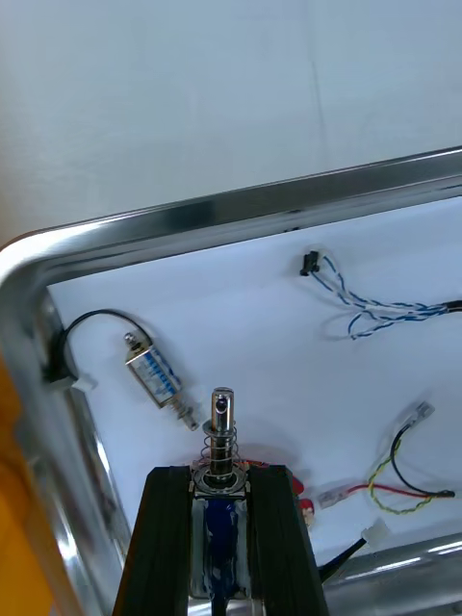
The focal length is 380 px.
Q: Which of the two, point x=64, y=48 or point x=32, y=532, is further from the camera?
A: point x=32, y=532
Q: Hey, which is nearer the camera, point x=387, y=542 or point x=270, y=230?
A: point x=270, y=230
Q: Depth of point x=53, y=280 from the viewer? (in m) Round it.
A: 0.18 meters
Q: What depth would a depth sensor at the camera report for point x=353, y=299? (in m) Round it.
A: 0.20 meters
